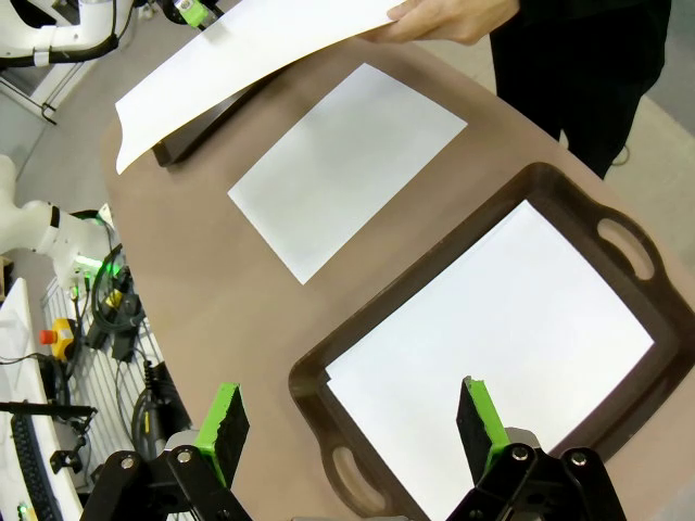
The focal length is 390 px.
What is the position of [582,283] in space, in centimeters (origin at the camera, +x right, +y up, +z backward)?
(24.3, -1.3, -36.7)

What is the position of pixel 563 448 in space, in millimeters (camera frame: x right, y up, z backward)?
(211, -178, -328)

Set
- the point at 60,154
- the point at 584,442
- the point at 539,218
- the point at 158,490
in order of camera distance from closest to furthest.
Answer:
the point at 158,490 < the point at 584,442 < the point at 539,218 < the point at 60,154

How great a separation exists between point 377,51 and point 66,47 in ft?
1.675

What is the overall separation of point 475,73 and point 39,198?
132.50 inches

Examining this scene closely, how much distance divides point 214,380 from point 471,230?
0.373 m

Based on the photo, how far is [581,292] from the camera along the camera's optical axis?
1.199 ft

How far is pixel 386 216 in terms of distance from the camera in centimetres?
47.0

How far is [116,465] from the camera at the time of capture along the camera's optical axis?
3.22 inches

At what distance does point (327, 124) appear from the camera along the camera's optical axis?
1.778 ft

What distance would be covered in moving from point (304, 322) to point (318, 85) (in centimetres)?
37.3

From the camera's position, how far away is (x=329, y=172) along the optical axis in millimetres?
517

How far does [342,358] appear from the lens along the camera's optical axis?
0.434 meters

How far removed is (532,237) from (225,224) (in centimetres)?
41.5

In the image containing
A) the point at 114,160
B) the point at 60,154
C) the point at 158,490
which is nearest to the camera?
the point at 158,490

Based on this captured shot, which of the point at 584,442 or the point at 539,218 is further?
the point at 539,218

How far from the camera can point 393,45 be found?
55.0 cm

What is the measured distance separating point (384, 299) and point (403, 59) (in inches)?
14.75

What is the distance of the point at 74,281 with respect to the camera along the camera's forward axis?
0.784 metres

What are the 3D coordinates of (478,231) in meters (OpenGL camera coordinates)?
(0.137, 0.044, -0.414)

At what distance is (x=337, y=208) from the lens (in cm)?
49.6

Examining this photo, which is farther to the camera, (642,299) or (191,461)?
(642,299)
